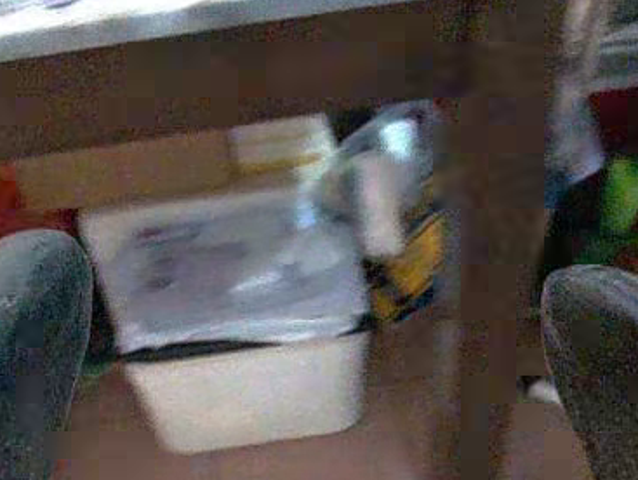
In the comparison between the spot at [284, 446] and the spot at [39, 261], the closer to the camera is the spot at [39, 261].
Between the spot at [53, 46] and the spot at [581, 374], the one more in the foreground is the spot at [581, 374].
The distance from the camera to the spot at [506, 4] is 43.3 cm.
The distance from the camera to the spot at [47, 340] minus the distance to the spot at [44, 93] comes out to -35.3 cm.
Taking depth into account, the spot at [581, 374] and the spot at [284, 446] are 97.1 cm apart.
